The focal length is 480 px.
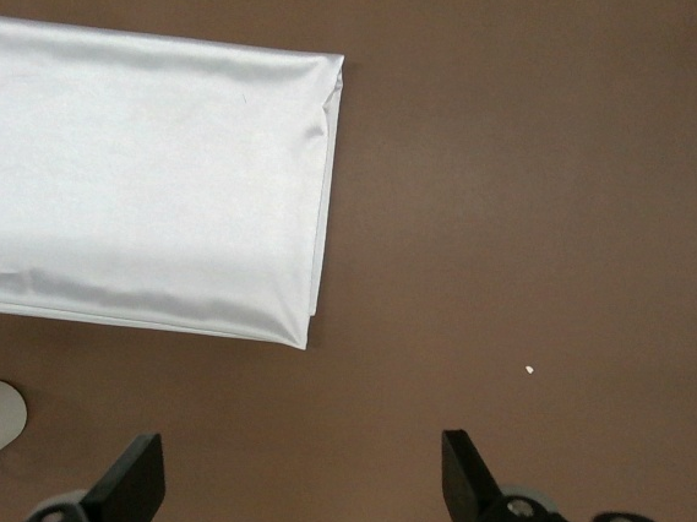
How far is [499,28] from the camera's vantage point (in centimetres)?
56.5

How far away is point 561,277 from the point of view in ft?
1.95

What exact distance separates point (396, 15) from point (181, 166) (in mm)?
312

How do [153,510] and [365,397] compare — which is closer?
[153,510]

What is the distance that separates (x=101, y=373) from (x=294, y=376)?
247 millimetres

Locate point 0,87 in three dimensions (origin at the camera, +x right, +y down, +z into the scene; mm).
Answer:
(-416, -207, 551)

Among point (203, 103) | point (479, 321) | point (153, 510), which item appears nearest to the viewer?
point (153, 510)

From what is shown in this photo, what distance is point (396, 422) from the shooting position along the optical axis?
0.61m

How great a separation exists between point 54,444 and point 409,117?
2.015 feet

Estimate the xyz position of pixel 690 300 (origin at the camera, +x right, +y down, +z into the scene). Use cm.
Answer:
(42.8, 5.0, 60.1)

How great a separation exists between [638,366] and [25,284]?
770 millimetres

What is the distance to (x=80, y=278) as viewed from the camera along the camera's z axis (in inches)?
22.20

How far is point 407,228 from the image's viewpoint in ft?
1.92

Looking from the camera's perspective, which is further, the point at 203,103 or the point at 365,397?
the point at 365,397

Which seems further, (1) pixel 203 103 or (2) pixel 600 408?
(2) pixel 600 408

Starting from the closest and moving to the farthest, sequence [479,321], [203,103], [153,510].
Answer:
[153,510] → [203,103] → [479,321]

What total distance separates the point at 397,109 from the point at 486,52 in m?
0.12

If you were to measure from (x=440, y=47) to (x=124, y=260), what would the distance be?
45.9 cm

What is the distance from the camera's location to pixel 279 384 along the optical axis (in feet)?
1.96

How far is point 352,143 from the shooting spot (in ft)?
1.88

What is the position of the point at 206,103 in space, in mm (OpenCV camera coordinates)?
(-169, -187, 559)

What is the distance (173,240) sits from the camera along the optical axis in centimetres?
57.1

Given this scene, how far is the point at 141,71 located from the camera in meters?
0.55
